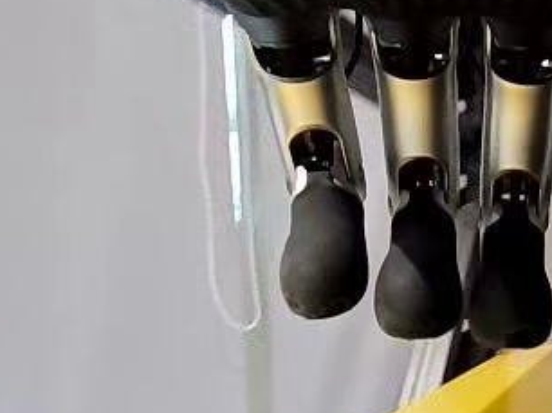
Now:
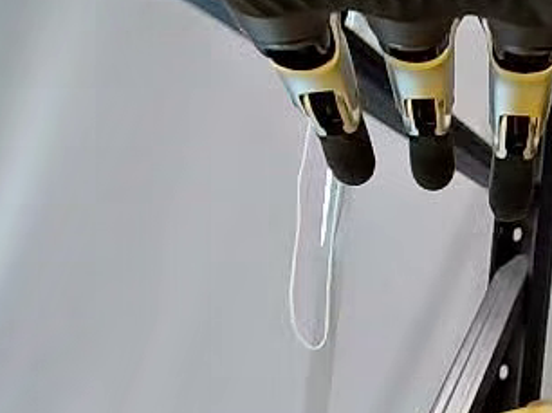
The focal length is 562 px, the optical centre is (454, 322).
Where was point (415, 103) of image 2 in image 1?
moved
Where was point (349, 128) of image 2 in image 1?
on the gripper
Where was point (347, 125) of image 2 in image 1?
on the gripper
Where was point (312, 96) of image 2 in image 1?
on the gripper
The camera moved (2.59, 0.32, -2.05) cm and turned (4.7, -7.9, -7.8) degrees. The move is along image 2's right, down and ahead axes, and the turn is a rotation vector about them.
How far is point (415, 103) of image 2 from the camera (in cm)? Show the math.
Same point in image 1: it moved, so can't triangulate
Estimated depth ≈ 17.1 cm
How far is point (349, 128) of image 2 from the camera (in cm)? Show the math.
Same point in image 1: it moves with the camera, so can't triangulate
Estimated depth ≈ 15.5 cm
